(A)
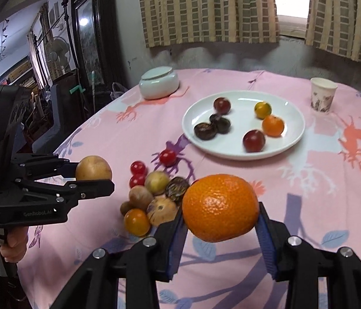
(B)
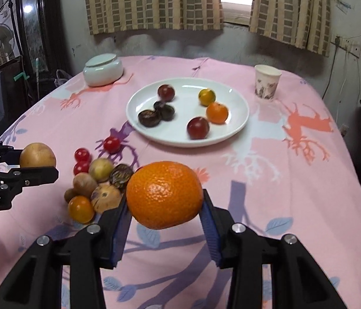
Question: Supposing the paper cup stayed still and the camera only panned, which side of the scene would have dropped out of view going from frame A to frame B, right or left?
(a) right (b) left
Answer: (b)

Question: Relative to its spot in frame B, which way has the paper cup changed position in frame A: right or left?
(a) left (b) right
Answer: (b)

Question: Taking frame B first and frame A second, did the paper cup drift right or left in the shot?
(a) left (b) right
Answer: (b)

